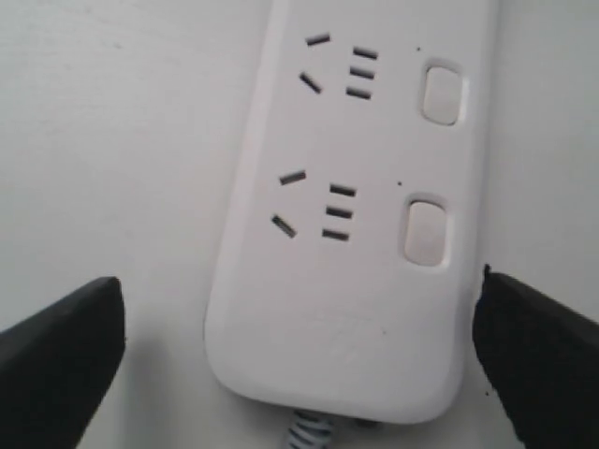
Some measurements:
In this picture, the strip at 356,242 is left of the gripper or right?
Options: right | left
right
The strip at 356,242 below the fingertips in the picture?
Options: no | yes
no
